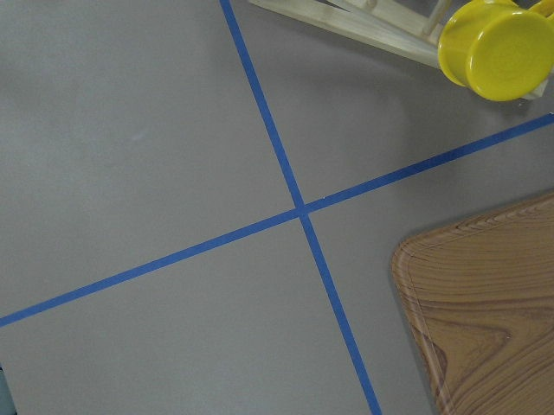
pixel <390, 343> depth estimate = 16 inches
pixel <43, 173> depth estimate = 18 inches
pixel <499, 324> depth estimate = 15 inches
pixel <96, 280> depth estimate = 18 inches
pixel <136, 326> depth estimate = 18 inches
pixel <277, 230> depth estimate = 17 inches
